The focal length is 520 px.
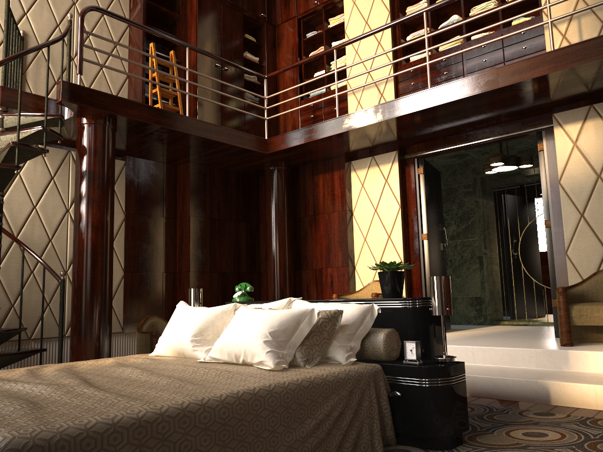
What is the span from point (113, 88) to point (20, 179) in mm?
1405

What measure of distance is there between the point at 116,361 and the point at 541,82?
344 centimetres

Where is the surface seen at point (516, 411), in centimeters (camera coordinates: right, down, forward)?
(121, 105, 294)

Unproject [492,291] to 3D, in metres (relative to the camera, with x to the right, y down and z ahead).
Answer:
(2.36, 0.80, 6.45)

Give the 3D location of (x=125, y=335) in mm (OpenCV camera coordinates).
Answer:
(-1776, 1109, 5276)

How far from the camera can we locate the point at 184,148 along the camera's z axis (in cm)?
527

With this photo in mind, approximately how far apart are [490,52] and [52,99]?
3903 millimetres

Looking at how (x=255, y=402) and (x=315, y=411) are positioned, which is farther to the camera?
(x=315, y=411)

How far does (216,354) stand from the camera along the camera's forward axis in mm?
2429

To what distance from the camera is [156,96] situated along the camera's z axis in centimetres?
588

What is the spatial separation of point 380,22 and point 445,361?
433 cm

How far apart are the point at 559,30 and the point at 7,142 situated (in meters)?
4.57

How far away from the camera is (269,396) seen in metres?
1.83

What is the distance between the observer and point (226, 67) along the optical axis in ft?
19.9

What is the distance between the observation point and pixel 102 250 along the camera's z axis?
4.17 m

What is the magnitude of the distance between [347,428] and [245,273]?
4220 mm

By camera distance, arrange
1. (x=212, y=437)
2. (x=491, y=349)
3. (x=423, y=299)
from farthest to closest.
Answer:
1. (x=491, y=349)
2. (x=423, y=299)
3. (x=212, y=437)

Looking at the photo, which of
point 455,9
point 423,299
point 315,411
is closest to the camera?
point 315,411

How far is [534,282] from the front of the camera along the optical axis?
620cm

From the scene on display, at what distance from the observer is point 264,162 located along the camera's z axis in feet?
19.4

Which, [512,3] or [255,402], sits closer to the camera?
[255,402]

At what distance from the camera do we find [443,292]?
2.40m
